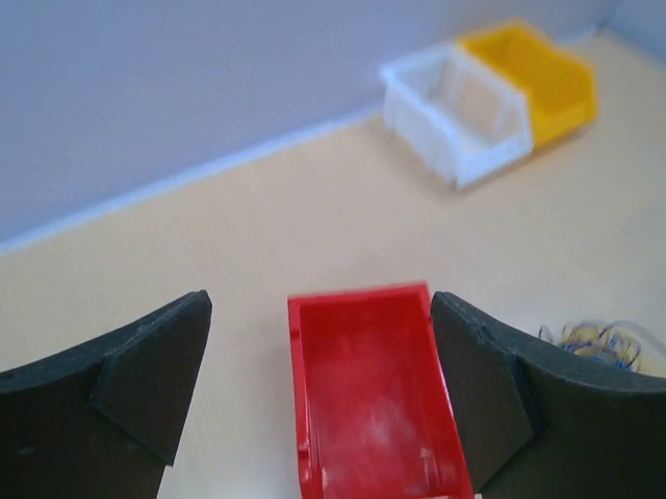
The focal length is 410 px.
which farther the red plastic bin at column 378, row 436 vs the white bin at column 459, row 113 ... The white bin.
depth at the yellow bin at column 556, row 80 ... 56 centimetres.
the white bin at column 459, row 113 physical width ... 14 centimetres.
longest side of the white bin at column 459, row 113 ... 19 centimetres.
